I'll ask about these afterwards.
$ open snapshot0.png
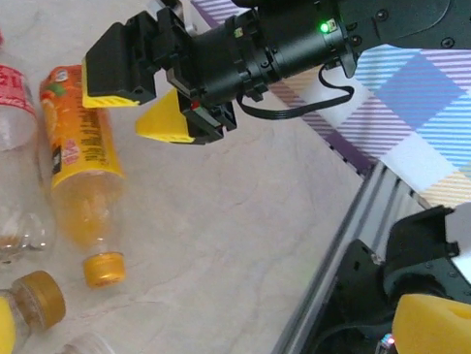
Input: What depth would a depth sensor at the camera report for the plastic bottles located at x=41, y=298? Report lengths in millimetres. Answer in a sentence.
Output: The plastic bottles located at x=41, y=298 sit 249 millimetres from the camera.
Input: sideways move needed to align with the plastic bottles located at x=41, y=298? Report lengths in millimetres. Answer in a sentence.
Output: In the left-right direction, the plastic bottles located at x=41, y=298 are displaced from the claw by 105 millimetres to the left.
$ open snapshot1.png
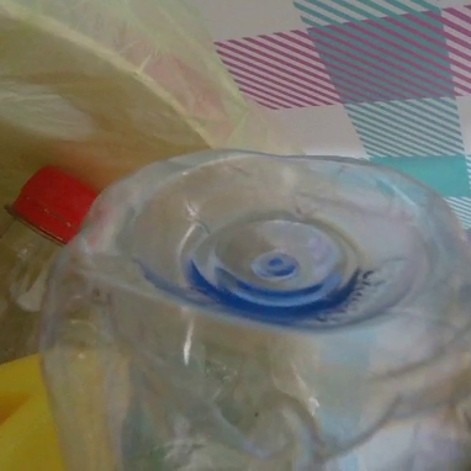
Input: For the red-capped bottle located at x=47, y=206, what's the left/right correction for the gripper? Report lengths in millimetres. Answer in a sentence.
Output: The left-right offset of the red-capped bottle located at x=47, y=206 with respect to the end effector is 76 millimetres to the left.
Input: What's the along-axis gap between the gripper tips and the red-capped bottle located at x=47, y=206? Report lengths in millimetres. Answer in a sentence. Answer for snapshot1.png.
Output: In the gripper's forward direction, the gap from the tips to the red-capped bottle located at x=47, y=206 measures 65 millimetres.
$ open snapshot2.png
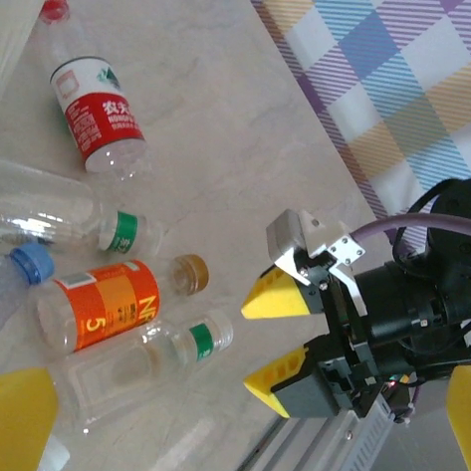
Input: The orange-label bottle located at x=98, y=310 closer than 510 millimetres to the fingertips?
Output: Yes.
